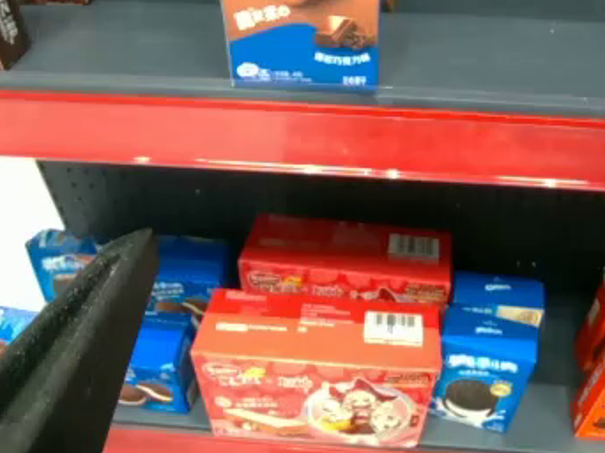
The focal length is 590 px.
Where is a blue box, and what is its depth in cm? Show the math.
Pixel: (299, 27)
Endpoints: (225, 27), (379, 27)
Size in pixels = 379 − 225 = 154 px
Physical size ≈ 8.4 cm
Distance = focal length × physical size / size in pixels = 590 × 8.4 / 154 = 32.2 cm
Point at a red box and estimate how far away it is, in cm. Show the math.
Pixel: (321, 379)
Endpoints: (194, 358), (435, 380)
Size in pixels = √((435 − 194)² + (380 − 358)²) = 242 px
Physical size ≈ 22.5 cm
Distance = focal length × physical size / size in pixels = 590 × 22.5 / 242 = 54.9 cm
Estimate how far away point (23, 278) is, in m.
0.814
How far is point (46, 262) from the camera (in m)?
0.723
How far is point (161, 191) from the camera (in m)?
0.761
